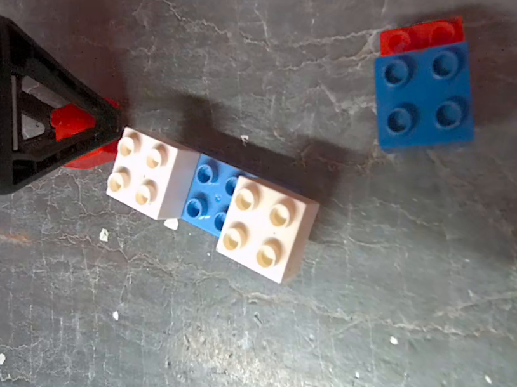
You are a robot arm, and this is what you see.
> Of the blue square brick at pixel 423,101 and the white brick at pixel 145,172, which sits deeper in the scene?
the white brick
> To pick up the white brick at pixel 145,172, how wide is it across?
37 millimetres
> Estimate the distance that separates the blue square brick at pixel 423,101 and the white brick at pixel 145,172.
121 millimetres
